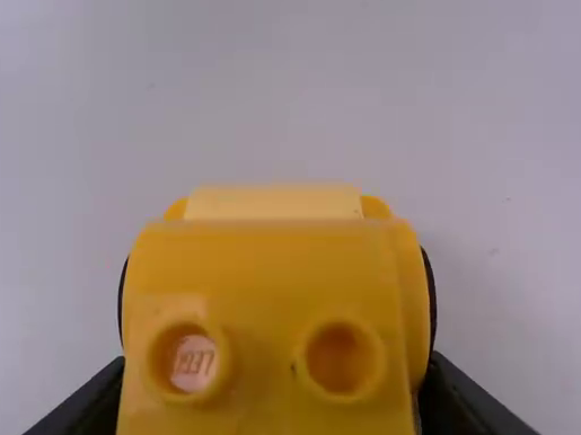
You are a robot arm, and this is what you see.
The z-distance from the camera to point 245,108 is 13.3 cm.
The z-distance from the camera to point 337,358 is 6.7 cm.
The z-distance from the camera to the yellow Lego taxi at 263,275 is 7.0 cm.
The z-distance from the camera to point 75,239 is 11.8 cm.
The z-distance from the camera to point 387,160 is 12.6 cm.
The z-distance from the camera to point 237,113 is 13.3 cm.
